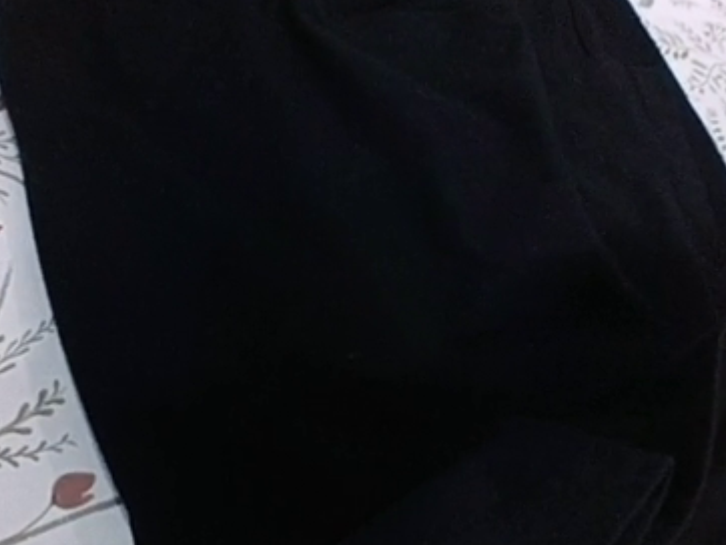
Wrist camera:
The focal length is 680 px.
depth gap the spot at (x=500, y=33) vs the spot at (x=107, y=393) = 10 centimeters.
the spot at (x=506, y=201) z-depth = 21 centimeters.
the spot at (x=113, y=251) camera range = 16 centimeters.
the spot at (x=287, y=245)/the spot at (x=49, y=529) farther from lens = The spot at (x=287, y=245).
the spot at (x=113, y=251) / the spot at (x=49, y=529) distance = 7 centimeters.
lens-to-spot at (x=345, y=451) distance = 16 centimeters.
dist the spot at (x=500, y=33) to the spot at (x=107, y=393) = 20 centimeters.
